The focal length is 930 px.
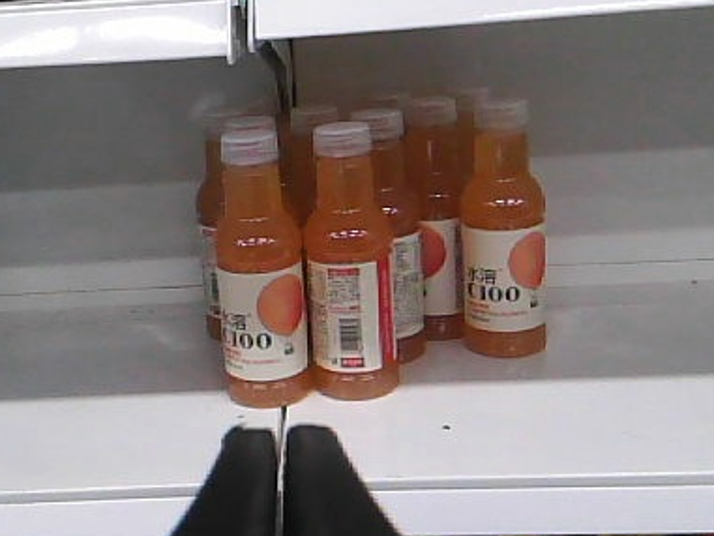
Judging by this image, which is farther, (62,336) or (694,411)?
(62,336)

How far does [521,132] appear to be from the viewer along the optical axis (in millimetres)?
707

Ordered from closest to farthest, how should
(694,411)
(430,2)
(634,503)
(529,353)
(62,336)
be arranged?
(430,2) < (634,503) < (694,411) < (529,353) < (62,336)

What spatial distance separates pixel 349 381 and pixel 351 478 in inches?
22.63

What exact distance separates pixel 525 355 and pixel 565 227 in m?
0.19

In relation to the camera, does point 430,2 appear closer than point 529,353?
Yes

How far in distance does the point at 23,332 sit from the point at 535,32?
1.743 ft

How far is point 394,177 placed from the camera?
694 mm

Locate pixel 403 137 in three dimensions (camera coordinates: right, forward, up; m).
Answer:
(0.037, 0.748, 0.104)

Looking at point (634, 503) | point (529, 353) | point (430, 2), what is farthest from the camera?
point (529, 353)

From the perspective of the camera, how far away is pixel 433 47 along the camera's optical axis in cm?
83.7

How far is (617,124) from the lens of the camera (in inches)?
33.62

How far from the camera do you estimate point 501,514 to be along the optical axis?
0.57 m

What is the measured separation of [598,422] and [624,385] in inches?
2.50

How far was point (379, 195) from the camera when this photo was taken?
0.68m

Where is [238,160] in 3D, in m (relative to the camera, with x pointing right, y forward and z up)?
(-0.081, 0.630, 0.074)

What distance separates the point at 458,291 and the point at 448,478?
0.22m

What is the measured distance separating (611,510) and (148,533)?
0.920ft

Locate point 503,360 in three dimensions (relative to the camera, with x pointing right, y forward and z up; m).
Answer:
(0.113, 0.732, -0.073)

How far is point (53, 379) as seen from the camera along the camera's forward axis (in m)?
0.73

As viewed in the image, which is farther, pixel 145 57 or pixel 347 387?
pixel 347 387

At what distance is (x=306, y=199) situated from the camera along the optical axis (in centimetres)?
67.2

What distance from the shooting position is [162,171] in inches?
33.97
